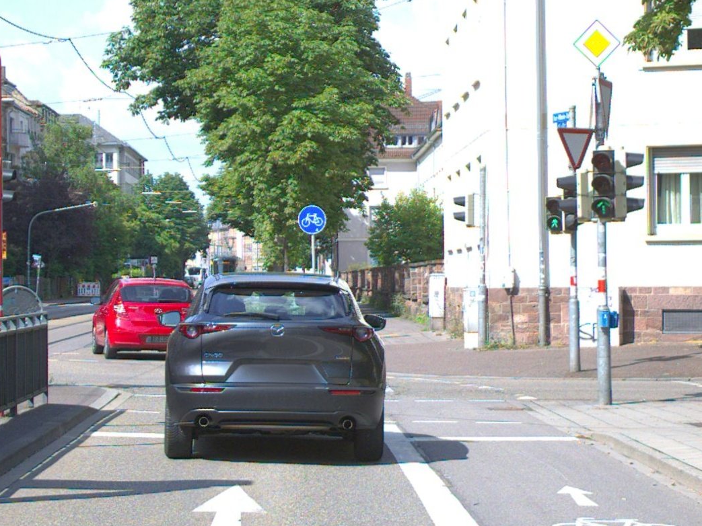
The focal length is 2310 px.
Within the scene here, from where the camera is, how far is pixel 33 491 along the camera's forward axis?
52.4ft

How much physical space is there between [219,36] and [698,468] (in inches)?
2430

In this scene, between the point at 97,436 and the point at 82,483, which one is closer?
the point at 82,483

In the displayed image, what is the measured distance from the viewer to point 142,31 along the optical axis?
79.1 meters

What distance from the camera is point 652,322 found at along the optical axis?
132 feet

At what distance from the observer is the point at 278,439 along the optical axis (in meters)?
18.9

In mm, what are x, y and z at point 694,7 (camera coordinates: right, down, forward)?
(4977, -3683, 33557)

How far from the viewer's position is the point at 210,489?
1621 cm

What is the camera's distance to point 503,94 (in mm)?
42206

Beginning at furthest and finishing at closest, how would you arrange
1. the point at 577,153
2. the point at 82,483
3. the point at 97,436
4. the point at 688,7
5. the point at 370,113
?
the point at 370,113 → the point at 577,153 → the point at 688,7 → the point at 97,436 → the point at 82,483

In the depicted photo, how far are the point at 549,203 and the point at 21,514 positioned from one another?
26962mm

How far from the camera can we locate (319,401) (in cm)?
1769

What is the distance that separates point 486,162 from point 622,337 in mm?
7459

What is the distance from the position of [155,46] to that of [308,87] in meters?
10.9

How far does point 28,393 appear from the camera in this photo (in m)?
21.9

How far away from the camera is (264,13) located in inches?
2736

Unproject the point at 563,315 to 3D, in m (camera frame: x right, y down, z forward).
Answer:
(3.73, 0.91, 40.59)

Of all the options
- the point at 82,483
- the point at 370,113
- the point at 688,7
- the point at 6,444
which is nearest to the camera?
the point at 82,483

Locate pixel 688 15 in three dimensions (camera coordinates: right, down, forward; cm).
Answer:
(490, -357, 3355)

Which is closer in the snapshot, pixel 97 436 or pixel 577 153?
pixel 97 436

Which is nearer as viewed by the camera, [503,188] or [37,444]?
[37,444]

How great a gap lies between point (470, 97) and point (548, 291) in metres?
11.8

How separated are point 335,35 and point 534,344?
30867 mm
